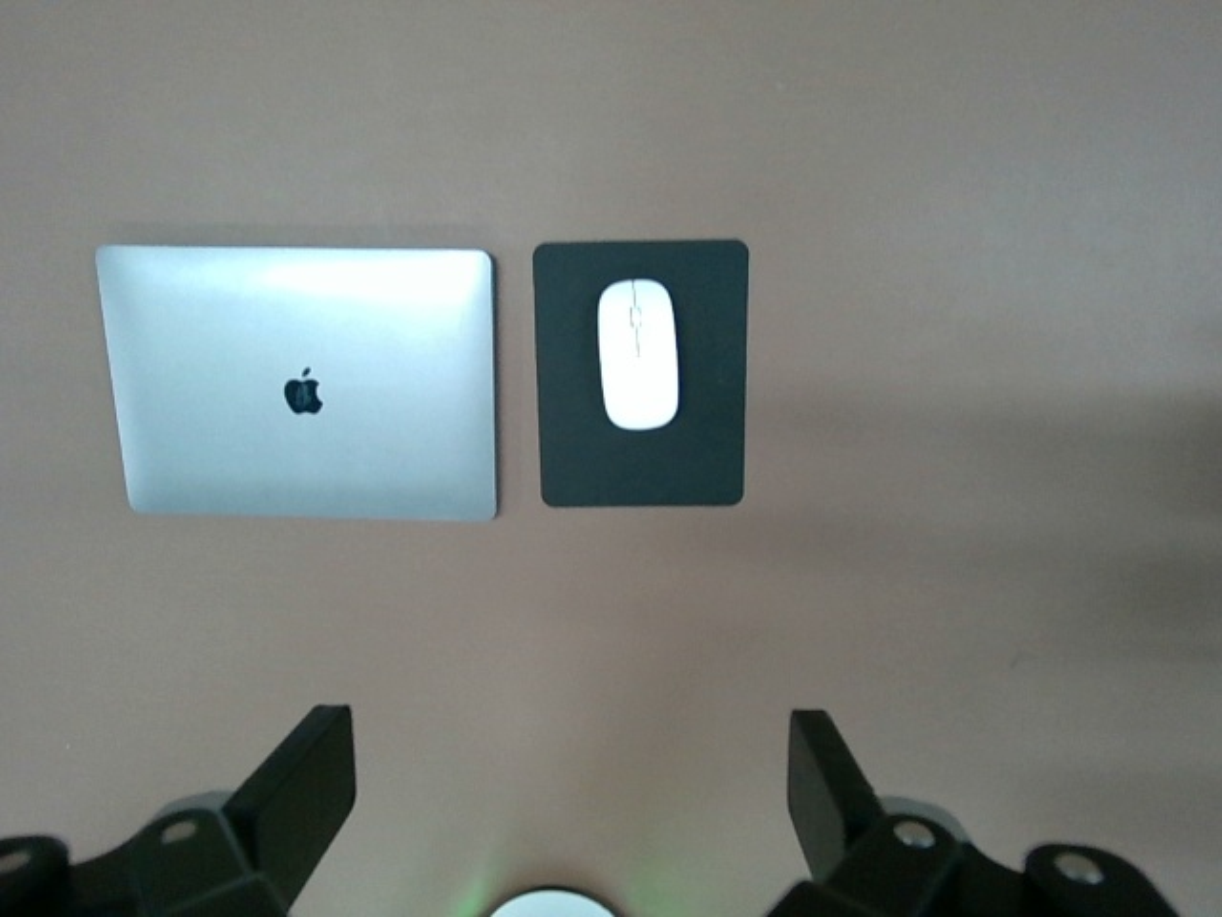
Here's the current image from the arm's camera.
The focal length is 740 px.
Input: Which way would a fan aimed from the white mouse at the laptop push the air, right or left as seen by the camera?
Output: left
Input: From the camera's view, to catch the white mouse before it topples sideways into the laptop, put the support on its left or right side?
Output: left
